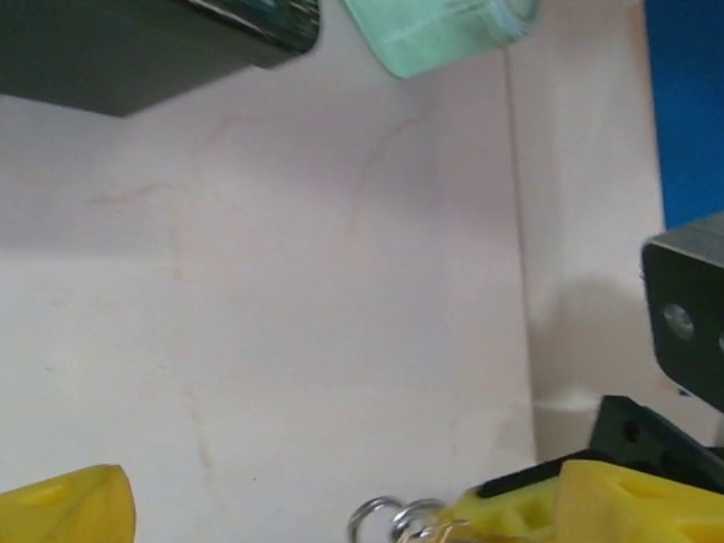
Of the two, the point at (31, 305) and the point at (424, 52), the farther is the point at (424, 52).
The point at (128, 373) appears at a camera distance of 20.4 centimetres.
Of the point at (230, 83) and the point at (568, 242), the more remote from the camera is the point at (568, 242).
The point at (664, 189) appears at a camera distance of 60.9 centimetres.
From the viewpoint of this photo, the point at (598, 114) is 64.6 centimetres away.
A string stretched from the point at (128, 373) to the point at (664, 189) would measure 57.9 centimetres.
